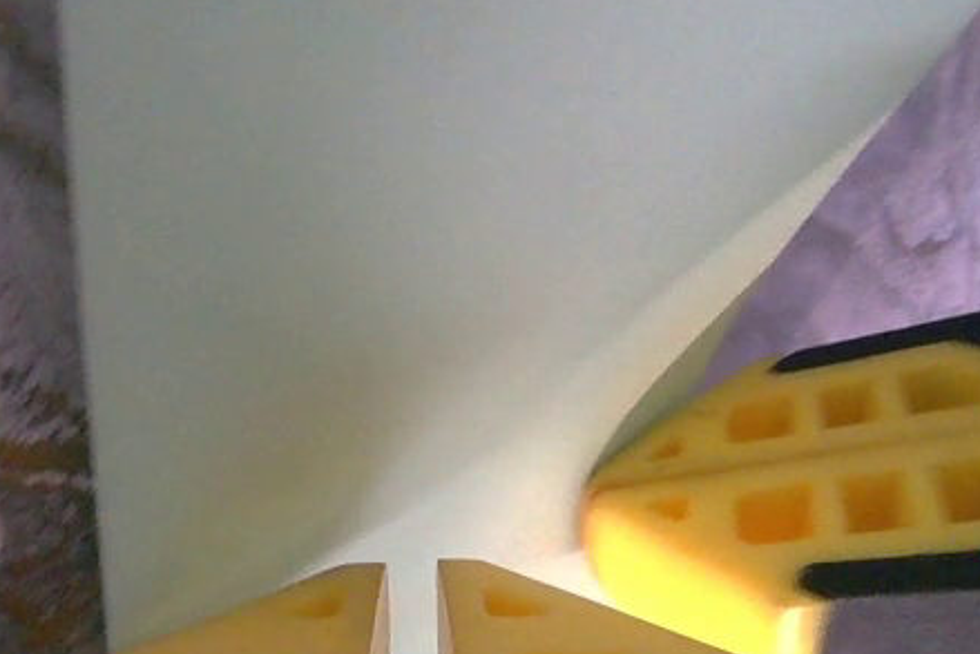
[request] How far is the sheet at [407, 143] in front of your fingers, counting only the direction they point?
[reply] The gripper's remaining advance to be level with the sheet at [407, 143] is 2.6 cm.
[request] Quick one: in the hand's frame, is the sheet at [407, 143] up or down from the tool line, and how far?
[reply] In the gripper's own frame, the vertical correction needed to align with the sheet at [407, 143] is 4.3 cm up.
